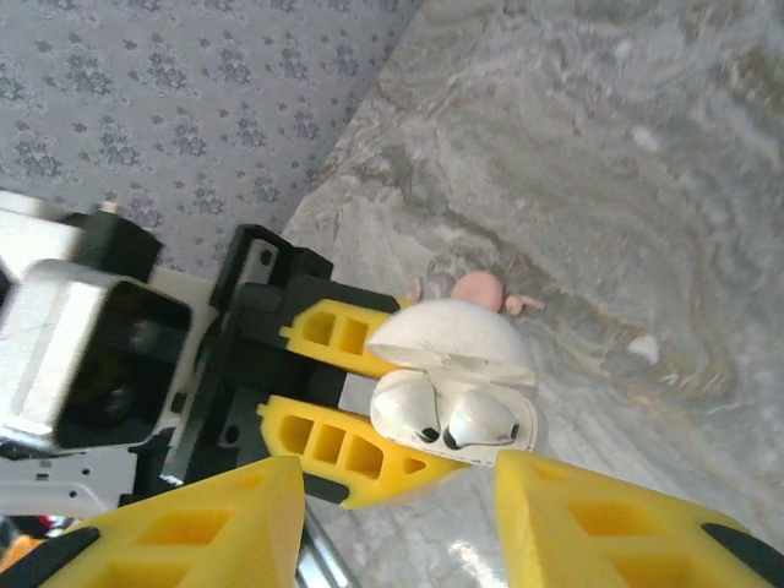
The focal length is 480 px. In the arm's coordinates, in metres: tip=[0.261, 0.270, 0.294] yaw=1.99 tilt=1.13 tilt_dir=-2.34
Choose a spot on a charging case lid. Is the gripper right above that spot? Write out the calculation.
Charging case lid: pixel (458, 337)
Going straight down, the gripper lands at: (690, 546)
Error right in the picture ≈ 0.007 m (measured in the arm's xy plane; from this camera angle, the point appears left of the landing spot)
Error up in the picture ≈ 0.034 m
Picture right, in the arm's axes = (cos(yaw), sin(yaw)) = (cos(1.99), sin(1.99)) = (-0.407, 0.913)
Picture up, in the arm's axes = (-sin(yaw), cos(yaw)) = (-0.913, -0.407)
Move = error right · picture right + error up · picture up = 0.007 · (-0.407, 0.913) + 0.034 · (-0.913, -0.407) = (-0.034, -0.007) m
Goal = tip + move = (0.261, 0.270) + (-0.034, -0.007) = (0.227, 0.263) m
Distance to move = √((-0.034)² + (-0.007)²) = 0.035 m
Lined up (within 0.02 m)? 0.035 ≥ 0.02, so no
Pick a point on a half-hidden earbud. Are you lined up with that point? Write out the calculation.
Half-hidden earbud: pixel (480, 422)
Going straight down, the gripper lands at: (690, 546)
Error right in the picture ≈ 0.005 m (measured in the arm's xy plane; from this camera angle, the point appears left of the landing spot)
Error up in the picture ≈ 0.015 m
Picture right, in the arm's axes = (cos(yaw), sin(yaw)) = (cos(1.99), sin(1.99)) = (-0.407, 0.913)
Picture up, in the arm's axes = (-sin(yaw), cos(yaw)) = (-0.913, -0.407)
Move = error right · picture right + error up · picture up = 0.005 · (-0.407, 0.913) + 0.015 · (-0.913, -0.407) = (-0.016, -0.002) m
Goal = tip + move = (0.261, 0.270) + (-0.016, -0.002) = (0.245, 0.268) m
Distance to move = √((-0.016)² + (-0.002)²) = 0.016 m
Lined up (within 0.02 m)? 0.016 < 0.02, so yes
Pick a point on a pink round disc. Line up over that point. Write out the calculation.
Pink round disc: pixel (478, 287)
Going straight down, the gripper lands at: (690, 546)
Error right in the picture ≈ -0.102 m
Error up in the picture ≈ 0.210 m
Picture right, in the arm's axes = (cos(yaw), sin(yaw)) = (cos(1.99), sin(1.99)) = (-0.407, 0.913)
Picture up, in the arm's axes = (-sin(yaw), cos(yaw)) = (-0.913, -0.407)
Move = error right · picture right + error up · picture up = -0.102 · (-0.407, 0.913) + 0.210 · (-0.913, -0.407) = (-0.150, -0.179) m
Goal = tip + move = (0.261, 0.270) + (-0.150, -0.179) = (0.111, 0.091) m
Distance to move = √((-0.150)² + (-0.179)²) = 0.234 m
Lined up before moving (within 0.02 m)? 0.234 ≥ 0.02, so no
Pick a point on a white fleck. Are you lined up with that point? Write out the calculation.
White fleck: pixel (643, 137)
Going straight down, the gripper lands at: (690, 546)
Error right in the picture ≈ 0.059 m (measured in the arm's xy plane; from this camera angle, the point appears left of the landing spot)
Error up in the picture ≈ 0.299 m
Picture right, in the arm's axes = (cos(yaw), sin(yaw)) = (cos(1.99), sin(1.99)) = (-0.407, 0.913)
Picture up, in the arm's axes = (-sin(yaw), cos(yaw)) = (-0.913, -0.407)
Move = error right · picture right + error up · picture up = 0.059 · (-0.407, 0.913) + 0.299 · (-0.913, -0.407) = (-0.297, -0.068) m
Goal = tip + move = (0.261, 0.270) + (-0.297, -0.068) = (-0.036, 0.202) m
Distance to move = √((-0.297)² + (-0.068)²) = 0.305 m
Lined up (within 0.02 m)? 0.305 ≥ 0.02, so no
